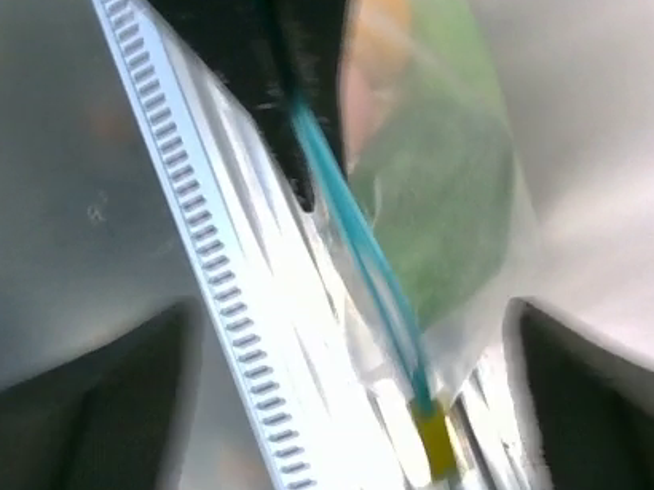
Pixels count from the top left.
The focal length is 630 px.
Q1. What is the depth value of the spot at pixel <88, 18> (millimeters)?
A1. Roughly 458mm from the viewpoint.

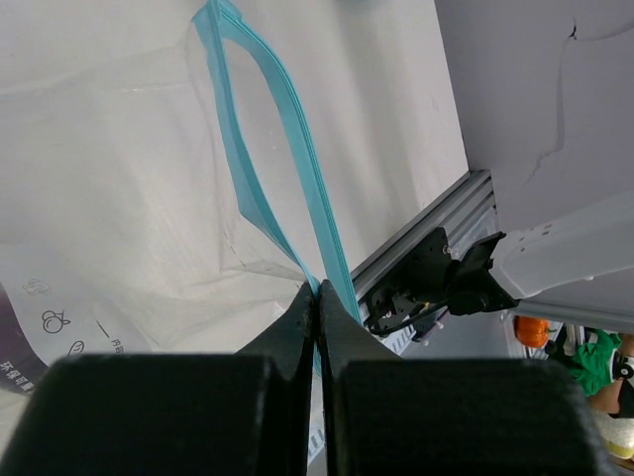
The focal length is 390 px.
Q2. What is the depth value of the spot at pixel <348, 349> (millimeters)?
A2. Roughly 84mm from the viewpoint.

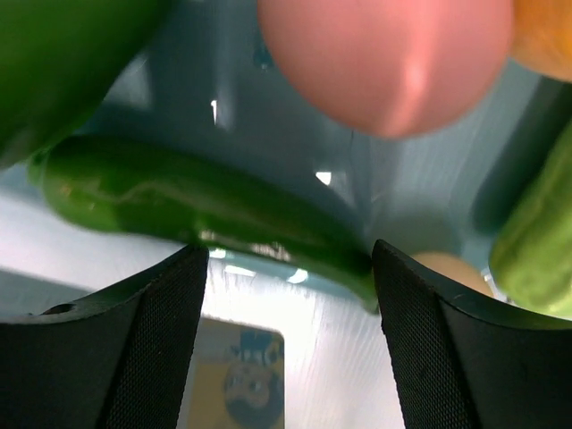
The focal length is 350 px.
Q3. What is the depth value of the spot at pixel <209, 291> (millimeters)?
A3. Roughly 182mm from the viewpoint.

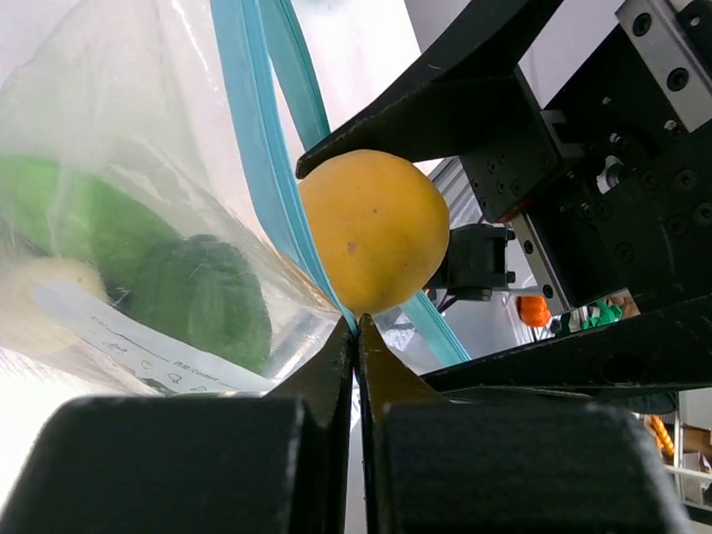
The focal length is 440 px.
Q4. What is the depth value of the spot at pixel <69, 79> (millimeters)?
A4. Roughly 297mm from the viewpoint.

